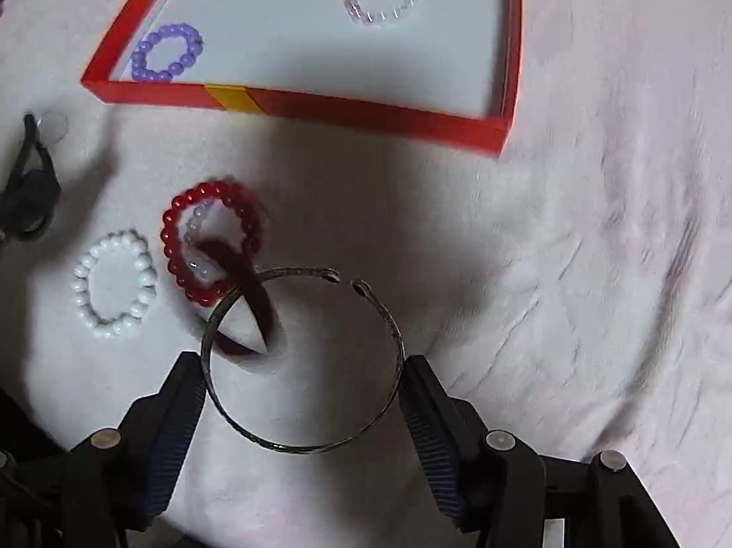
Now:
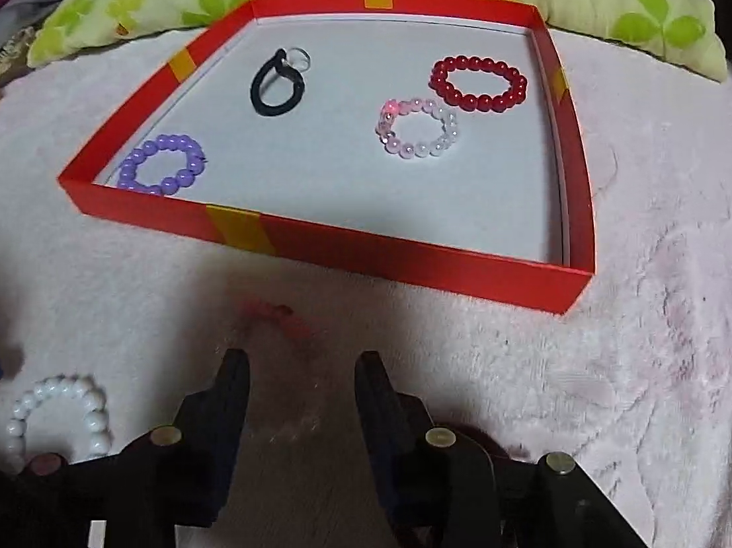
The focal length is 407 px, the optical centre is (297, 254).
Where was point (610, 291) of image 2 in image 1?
[546, 141]
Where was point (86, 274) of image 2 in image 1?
[117, 151]
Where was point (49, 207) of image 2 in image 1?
[74, 104]
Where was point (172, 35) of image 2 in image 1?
out of view
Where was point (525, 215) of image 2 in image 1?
[471, 73]
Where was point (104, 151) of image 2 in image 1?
[115, 48]
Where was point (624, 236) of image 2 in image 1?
[568, 95]
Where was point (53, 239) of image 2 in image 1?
[83, 129]
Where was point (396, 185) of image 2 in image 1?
[360, 50]
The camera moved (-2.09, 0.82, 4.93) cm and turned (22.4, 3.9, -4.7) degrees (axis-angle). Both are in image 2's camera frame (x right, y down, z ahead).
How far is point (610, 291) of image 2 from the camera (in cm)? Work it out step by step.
In image 1: (546, 141)
Lens distortion: too large to triangulate
Depth by eye ≈ 13.8 cm
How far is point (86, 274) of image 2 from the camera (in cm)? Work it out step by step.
In image 1: (117, 151)
Lens distortion: too large to triangulate
Depth by eye ≈ 20.0 cm
